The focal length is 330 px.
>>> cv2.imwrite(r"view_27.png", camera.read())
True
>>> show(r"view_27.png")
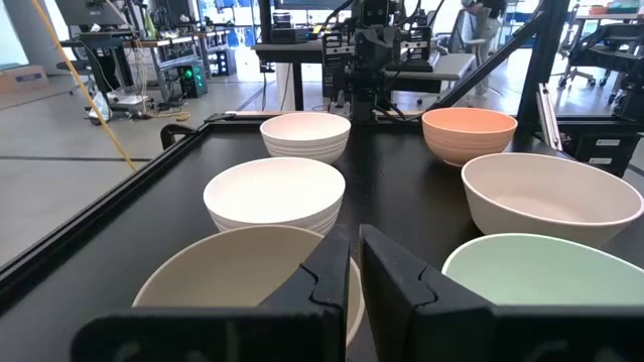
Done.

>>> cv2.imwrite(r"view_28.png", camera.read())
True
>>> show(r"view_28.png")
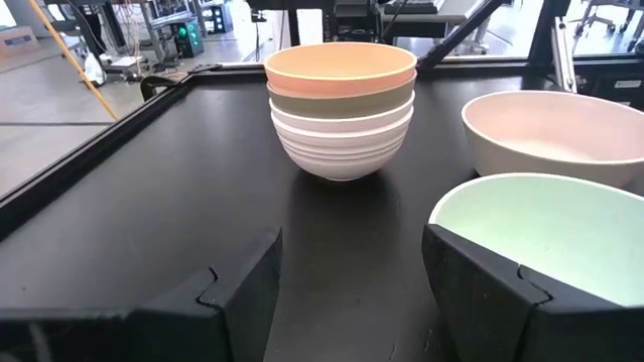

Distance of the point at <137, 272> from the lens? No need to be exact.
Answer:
28cm
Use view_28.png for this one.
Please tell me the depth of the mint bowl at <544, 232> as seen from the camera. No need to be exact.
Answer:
25cm
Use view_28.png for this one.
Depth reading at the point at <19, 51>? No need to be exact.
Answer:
521cm
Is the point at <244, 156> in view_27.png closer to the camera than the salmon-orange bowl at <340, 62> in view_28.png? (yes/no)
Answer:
no
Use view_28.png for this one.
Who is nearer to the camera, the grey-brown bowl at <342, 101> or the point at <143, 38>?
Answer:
the grey-brown bowl at <342, 101>
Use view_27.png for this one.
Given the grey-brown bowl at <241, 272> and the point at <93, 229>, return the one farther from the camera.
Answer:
the point at <93, 229>
